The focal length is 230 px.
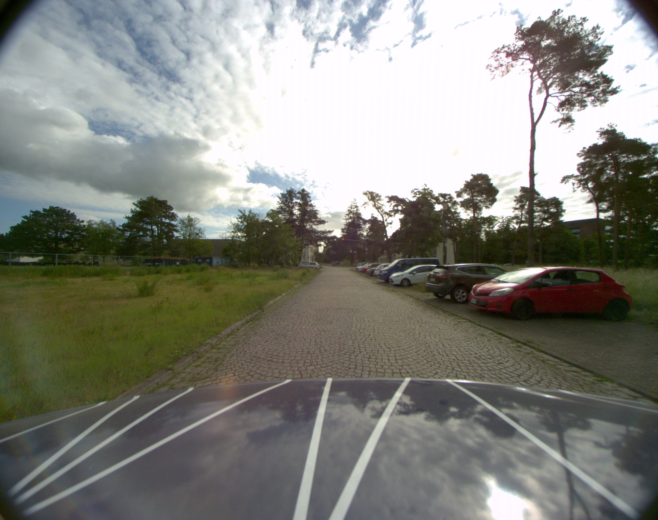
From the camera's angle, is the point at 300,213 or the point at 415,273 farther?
the point at 300,213

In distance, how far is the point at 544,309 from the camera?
20.8 ft

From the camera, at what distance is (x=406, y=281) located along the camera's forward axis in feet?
50.5

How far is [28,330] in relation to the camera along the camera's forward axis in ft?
17.3

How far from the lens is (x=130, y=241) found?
58.5 meters

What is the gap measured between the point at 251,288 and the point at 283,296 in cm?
350

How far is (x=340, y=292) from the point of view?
40.6 feet

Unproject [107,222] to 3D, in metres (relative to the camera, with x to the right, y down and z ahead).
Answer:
(-63.45, -11.36, 65.63)

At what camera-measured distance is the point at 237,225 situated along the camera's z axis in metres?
38.5

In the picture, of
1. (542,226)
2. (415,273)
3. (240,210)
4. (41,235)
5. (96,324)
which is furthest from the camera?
(41,235)

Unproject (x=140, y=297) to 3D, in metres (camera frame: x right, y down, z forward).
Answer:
(-7.77, 1.45, 9.47)

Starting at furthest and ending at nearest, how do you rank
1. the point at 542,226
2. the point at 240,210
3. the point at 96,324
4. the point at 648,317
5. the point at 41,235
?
the point at 41,235, the point at 542,226, the point at 240,210, the point at 648,317, the point at 96,324

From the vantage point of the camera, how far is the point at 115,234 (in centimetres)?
6290

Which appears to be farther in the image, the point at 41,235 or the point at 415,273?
the point at 41,235

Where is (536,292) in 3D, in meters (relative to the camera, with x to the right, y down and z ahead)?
(5.70, 0.82, 6.40)

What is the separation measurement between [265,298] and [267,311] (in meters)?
1.67

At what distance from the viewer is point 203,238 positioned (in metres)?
67.2

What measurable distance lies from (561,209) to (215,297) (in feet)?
250

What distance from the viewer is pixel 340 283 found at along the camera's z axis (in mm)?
17624

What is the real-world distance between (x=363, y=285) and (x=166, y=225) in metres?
67.0

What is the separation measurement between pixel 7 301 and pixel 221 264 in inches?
1012

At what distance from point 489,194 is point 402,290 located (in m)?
34.7
